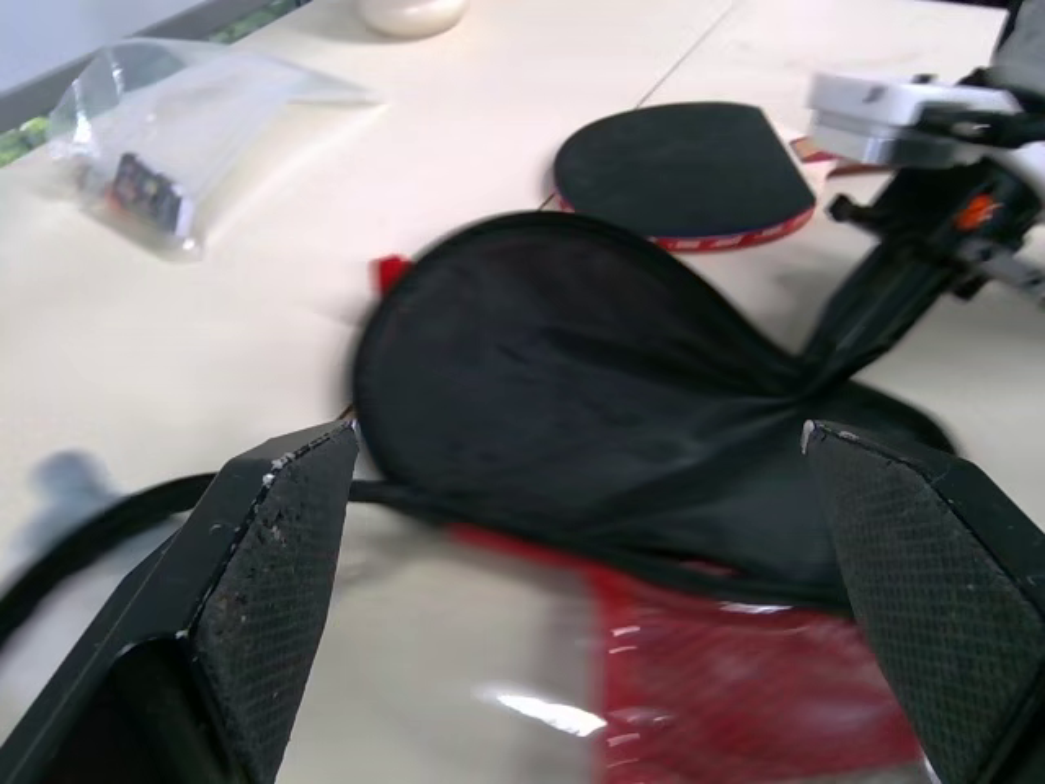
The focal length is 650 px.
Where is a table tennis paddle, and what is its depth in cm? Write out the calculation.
Pixel: (698, 178)
Edge pixels: (554, 177), (815, 177)
Span in the image = 815 - 554 = 261 px
True span ≈ 16.1 cm
Distance from the camera = focal length × true span / span in the image = 650 × 16.1 / 261 = 40.1 cm
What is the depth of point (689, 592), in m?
0.220
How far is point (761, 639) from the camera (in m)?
0.213
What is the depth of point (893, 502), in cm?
7.8
